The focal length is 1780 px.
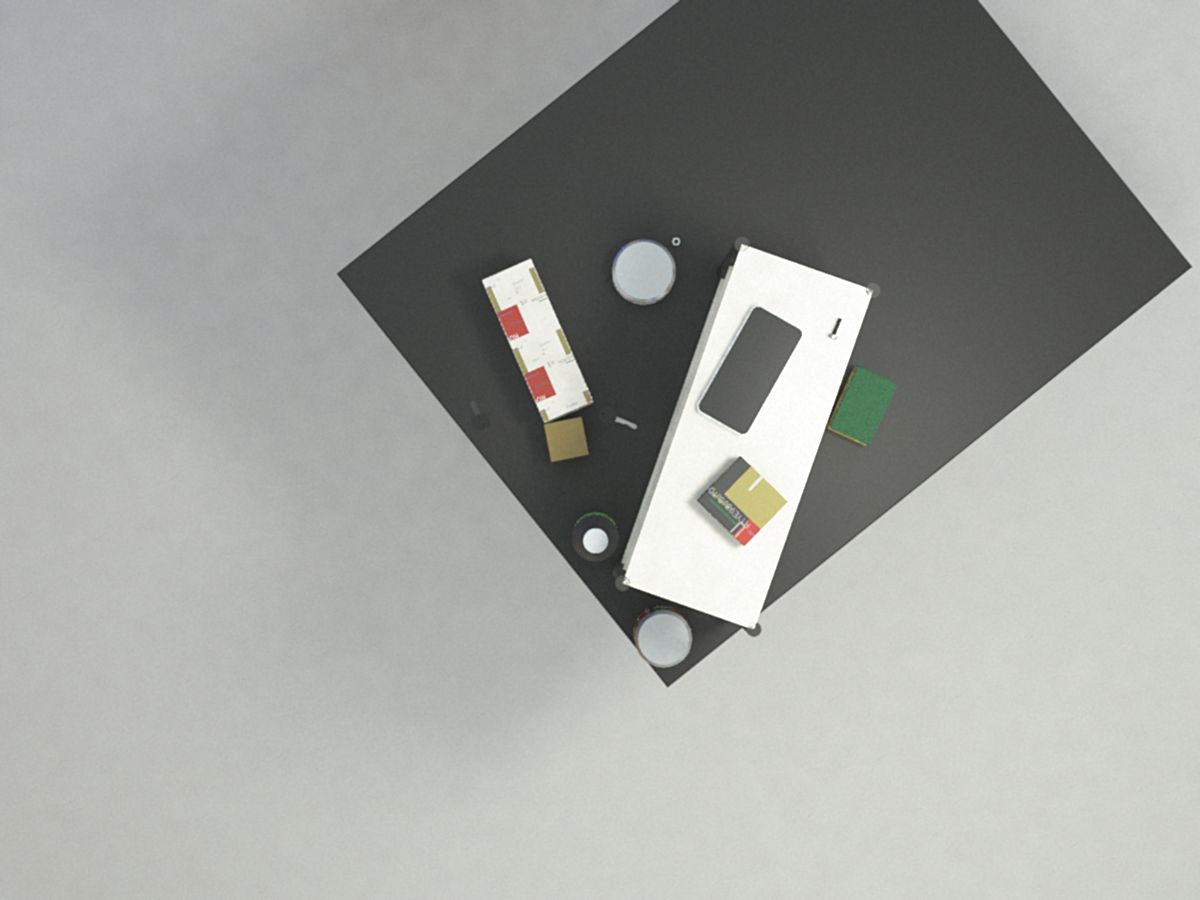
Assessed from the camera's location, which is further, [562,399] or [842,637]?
[842,637]

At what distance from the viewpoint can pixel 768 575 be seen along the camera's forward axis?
2109mm

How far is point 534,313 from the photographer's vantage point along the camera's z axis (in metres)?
2.346

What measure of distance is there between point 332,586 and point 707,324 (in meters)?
1.097

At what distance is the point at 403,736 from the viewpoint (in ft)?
10.521

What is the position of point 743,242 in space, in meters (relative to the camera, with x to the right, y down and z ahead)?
(0.171, -0.247, 2.113)

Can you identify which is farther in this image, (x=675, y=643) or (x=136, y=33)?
(x=136, y=33)

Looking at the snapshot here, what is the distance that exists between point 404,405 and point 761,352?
1.237 m

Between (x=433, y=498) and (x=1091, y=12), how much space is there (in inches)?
58.43

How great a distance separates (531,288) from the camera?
2.346 meters

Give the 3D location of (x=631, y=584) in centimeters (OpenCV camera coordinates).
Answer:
(3.7, 16.0, 210.8)

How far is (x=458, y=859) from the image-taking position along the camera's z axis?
10.515 ft

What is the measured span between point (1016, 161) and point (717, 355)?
60.0cm

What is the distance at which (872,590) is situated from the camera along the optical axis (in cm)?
321.3

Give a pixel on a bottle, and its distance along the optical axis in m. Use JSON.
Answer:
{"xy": [595, 536], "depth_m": 2.184}

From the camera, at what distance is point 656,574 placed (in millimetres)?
2108

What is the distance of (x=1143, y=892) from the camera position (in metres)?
3.209
